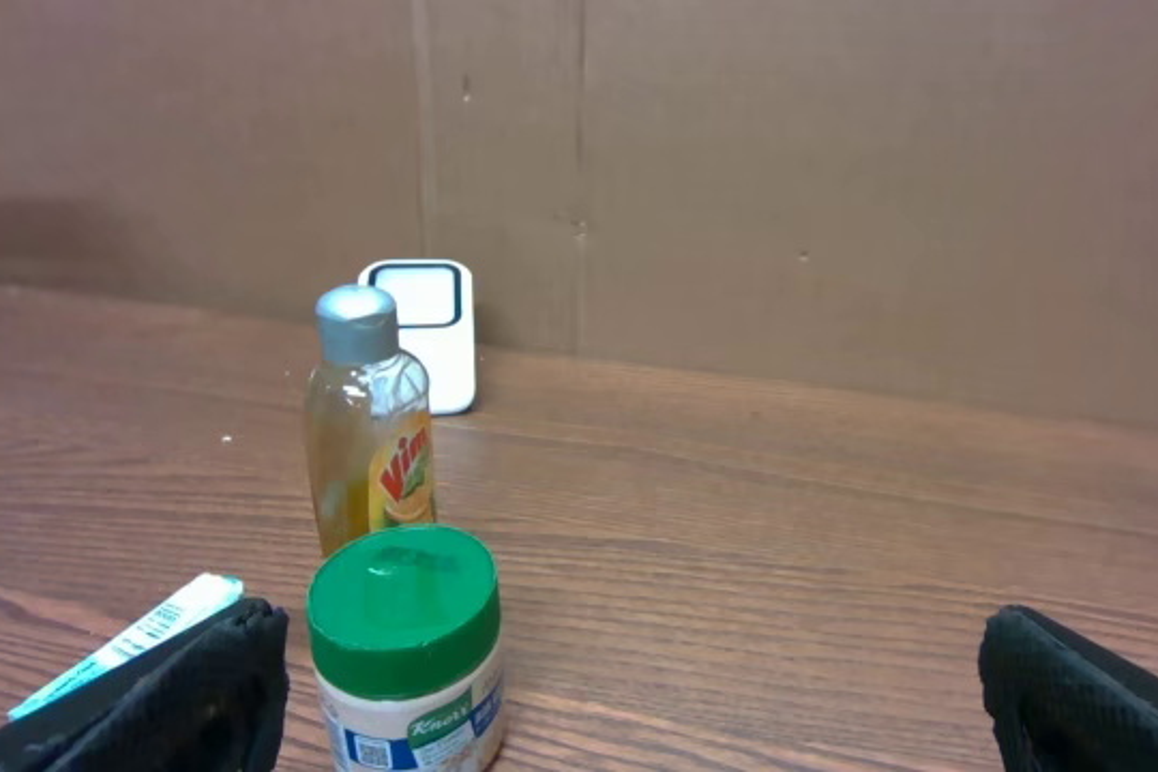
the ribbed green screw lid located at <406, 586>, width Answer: 2.4 in.
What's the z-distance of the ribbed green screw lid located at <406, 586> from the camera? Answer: 9.7 in.
